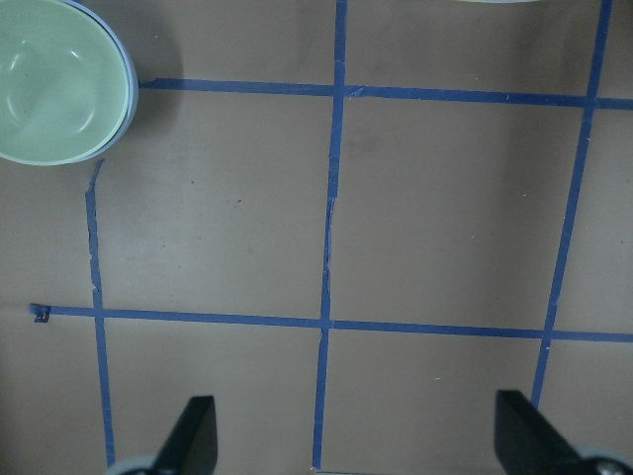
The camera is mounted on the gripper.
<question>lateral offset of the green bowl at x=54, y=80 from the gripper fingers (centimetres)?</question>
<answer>Left: 26.0 centimeters.</answer>
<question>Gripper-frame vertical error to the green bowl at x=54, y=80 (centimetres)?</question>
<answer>Up: 17.4 centimeters.</answer>
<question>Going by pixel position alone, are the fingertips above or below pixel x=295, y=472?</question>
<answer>Above.</answer>
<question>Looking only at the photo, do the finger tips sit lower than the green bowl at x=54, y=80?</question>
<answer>Yes.</answer>
